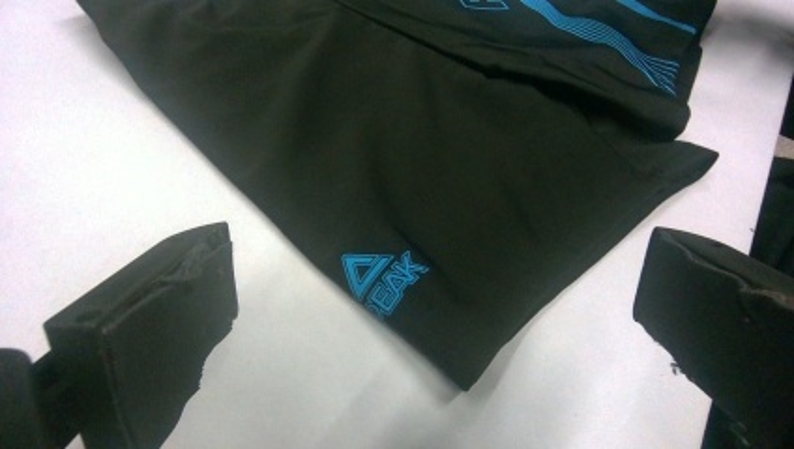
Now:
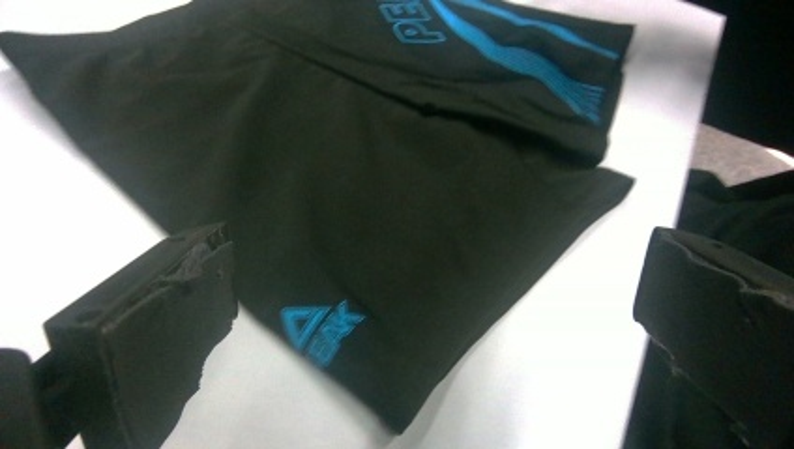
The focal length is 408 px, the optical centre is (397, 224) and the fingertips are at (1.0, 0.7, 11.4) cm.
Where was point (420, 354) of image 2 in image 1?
[487, 311]
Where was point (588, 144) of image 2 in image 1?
[666, 116]
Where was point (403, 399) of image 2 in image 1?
[469, 356]
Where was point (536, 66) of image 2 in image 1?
[607, 36]
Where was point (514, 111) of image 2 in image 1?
[585, 76]
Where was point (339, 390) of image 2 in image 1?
[401, 342]
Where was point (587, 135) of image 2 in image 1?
[664, 106]
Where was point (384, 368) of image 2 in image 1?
[448, 322]
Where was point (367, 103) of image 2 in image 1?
[430, 63]
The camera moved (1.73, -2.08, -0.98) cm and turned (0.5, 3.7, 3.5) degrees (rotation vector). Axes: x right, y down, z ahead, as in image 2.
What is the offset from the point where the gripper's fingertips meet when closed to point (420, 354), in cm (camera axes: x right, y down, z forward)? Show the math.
In image 1: (487, 311)
Lens distortion: small
With the camera's turn undone = (487, 311) rotated by (-0.5, -3.7, -3.5) degrees = (465, 309)
Disparity in x = 465 − 420 = 45 px
Pixels from centre = 465 − 397 = 68 px
Depth = (focal length × move right − pixels from centre × move ahead) ÷ disparity = (408 × 1.73 − 68 × (-0.98)) ÷ 45 = (705.84 − (-66.64)) ÷ 45 = 772.48 ÷ 45 = 17.2 cm
Right of the camera = (x − centre x) × depth ÷ focal length = (420 − 397) × 17.2 ÷ 408 = 1.0 cm
Down from the camera = (y − centre y) × depth ÷ focal length = (354 − 224) × 17.2 ÷ 408 = 5.5 cm
From the fingertips = (right, down, depth) − fingertips = (1.0, 5.5, 17.2) − (1.0, 0.7, 11.4) = (0.0, 4.8, 5.8) cm
Would the fingertips close on that exact spot? no
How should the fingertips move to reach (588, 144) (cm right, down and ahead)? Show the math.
In image 1: (666, 116)
Lens distortion: small
With the camera's turn undone = (666, 116) rotated by (-0.5, -3.7, -3.5) degrees = (623, 109)
Disparity in x = 623 − 588 = 35 px
Pixels from centre = 623 − 397 = 226 px
Depth = (focal length × move right − pixels from centre × move ahead) ÷ disparity = (408 × 1.73 − 226 × (-0.98)) ÷ 35 = (705.84 − (-221.48)) ÷ 35 = 927.32 ÷ 35 = 26.5 cm
Right of the camera = (x − centre x) × depth ÷ focal length = (588 − 397) × 26.5 ÷ 408 = 12.4 cm
Down from the camera = (y − centre y) × depth ÷ focal length = (144 − 224) × 26.5 ÷ 408 = -5.2 cm
From the fingertips = (right, down, depth) − fingertips = (12.4, -5.2, 26.5) − (1.0, 0.7, 11.4) = (11.4, -5.9, 15.1) cm
Would the fingertips close on that exact spot? no
